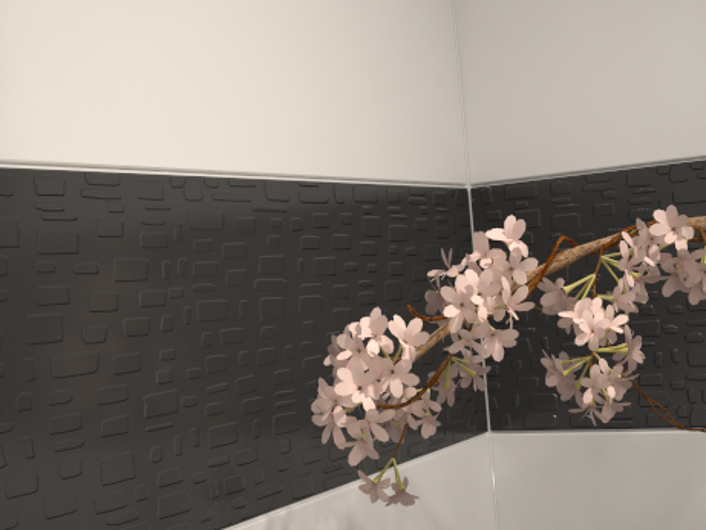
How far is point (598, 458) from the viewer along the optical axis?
151 centimetres

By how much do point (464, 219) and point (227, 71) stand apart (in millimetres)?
501

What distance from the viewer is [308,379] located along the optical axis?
46.9 inches

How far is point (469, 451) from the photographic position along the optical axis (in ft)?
4.93

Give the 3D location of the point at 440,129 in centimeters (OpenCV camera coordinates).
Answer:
(9, -15, 150)

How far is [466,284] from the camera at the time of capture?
3.43ft

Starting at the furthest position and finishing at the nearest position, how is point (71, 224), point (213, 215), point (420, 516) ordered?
point (420, 516), point (213, 215), point (71, 224)

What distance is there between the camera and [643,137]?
1.48 m

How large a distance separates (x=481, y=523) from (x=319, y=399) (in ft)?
1.85

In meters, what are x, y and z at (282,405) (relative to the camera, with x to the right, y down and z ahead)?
(-0.06, 0.12, 1.15)

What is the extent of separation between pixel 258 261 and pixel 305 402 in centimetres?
14

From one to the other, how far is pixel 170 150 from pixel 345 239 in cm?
29

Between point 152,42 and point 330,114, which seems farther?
point 330,114

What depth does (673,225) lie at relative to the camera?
113 cm

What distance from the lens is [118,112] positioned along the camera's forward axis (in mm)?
970

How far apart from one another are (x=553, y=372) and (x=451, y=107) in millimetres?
535

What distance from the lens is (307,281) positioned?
1202mm

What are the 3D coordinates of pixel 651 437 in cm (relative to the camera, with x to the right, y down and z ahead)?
(31, 18, 148)

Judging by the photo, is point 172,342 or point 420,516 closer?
point 172,342

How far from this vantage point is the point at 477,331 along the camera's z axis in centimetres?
104

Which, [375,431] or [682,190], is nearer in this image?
[375,431]

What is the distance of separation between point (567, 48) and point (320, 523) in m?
0.62

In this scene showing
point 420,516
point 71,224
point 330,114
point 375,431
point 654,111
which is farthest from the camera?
point 654,111
